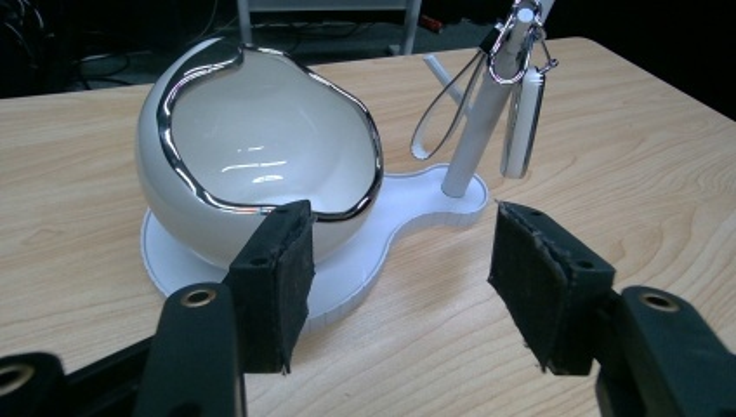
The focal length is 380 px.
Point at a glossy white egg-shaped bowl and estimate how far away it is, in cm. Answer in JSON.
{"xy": [259, 139], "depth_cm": 25.4}
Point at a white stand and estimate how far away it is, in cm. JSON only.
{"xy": [412, 207], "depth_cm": 28.9}
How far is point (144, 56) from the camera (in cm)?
159.0
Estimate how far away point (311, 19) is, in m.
1.946
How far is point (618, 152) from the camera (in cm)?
39.8
